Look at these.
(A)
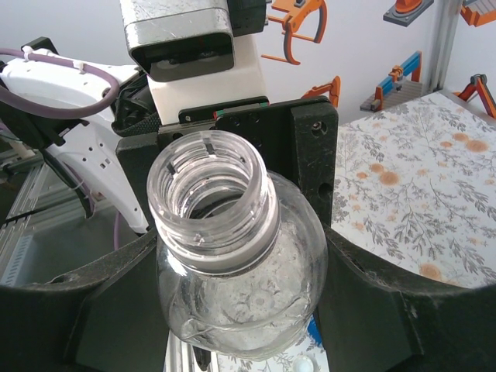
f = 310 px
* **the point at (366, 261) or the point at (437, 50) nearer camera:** point at (366, 261)
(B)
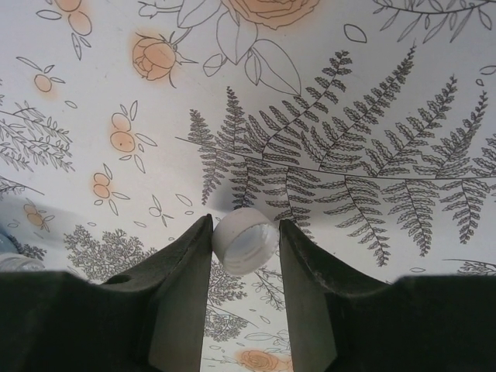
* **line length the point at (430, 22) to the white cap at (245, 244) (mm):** 106
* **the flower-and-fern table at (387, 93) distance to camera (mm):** 112
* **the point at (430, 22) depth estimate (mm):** 99
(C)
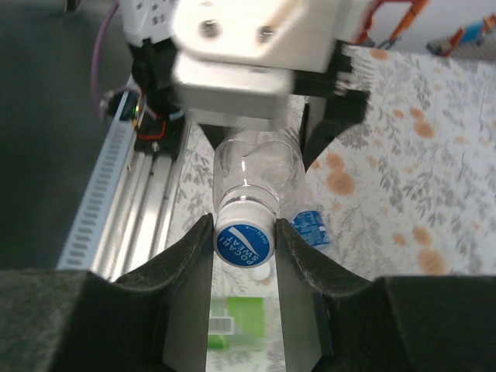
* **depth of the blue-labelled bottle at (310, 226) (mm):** 380
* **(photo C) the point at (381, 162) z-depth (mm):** 522
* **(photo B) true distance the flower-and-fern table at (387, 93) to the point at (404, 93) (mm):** 6
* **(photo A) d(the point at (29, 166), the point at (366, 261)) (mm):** 1275
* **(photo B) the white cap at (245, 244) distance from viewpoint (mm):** 135
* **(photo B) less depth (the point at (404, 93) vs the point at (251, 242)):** point at (404, 93)
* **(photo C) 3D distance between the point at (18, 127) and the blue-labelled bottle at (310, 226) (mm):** 482
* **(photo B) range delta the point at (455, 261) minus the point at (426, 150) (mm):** 24
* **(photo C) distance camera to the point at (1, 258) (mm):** 387
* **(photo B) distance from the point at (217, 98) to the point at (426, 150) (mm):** 86
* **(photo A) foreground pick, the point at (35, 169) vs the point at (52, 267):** point at (52, 267)
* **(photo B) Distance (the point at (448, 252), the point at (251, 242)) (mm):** 94
